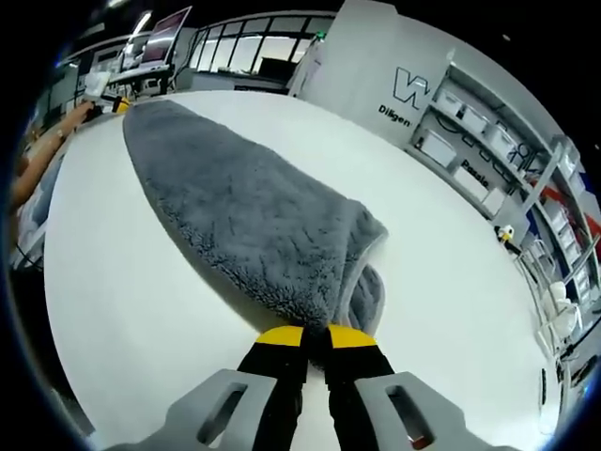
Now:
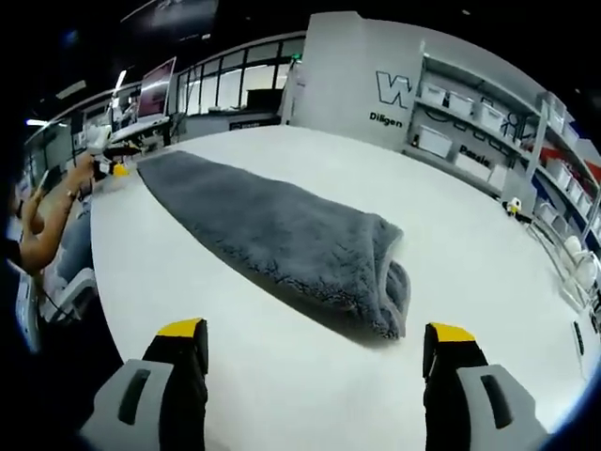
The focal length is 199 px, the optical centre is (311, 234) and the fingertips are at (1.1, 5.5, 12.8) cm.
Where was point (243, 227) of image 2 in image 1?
[195, 188]
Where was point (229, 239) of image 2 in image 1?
[173, 198]
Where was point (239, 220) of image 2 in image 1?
[195, 179]
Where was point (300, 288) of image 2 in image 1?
[237, 284]
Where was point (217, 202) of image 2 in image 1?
[180, 156]
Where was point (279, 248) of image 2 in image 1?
[227, 219]
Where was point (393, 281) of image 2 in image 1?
[363, 293]
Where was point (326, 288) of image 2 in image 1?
[268, 293]
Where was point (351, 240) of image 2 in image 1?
[322, 231]
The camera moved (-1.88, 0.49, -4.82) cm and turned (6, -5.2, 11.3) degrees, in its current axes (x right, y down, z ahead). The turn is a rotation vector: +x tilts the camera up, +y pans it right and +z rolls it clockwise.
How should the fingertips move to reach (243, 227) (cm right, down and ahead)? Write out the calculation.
Same point in image 1: (195, 188)
Lens distortion: too large to triangulate
Depth by eye ~ 23.3 cm
Right of the camera ~ -8.3 cm
Down from the camera ~ -0.8 cm
From the fingertips = (right, down, depth) - fingertips = (-8.3, -0.8, 23.3) - (1.1, 5.5, 12.8) = (-9.4, -6.3, 10.5) cm
Is that point where the fingertips would close? no
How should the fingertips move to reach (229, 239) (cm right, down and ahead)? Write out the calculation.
Same point in image 1: (173, 198)
Lens distortion: too large to triangulate
Depth by eye ~ 21.6 cm
Right of the camera ~ -9.5 cm
Down from the camera ~ 0.6 cm
From the fingertips = (right, down, depth) - fingertips = (-9.5, 0.6, 21.6) - (1.1, 5.5, 12.8) = (-10.6, -4.9, 8.8) cm
Is that point where the fingertips would close? no
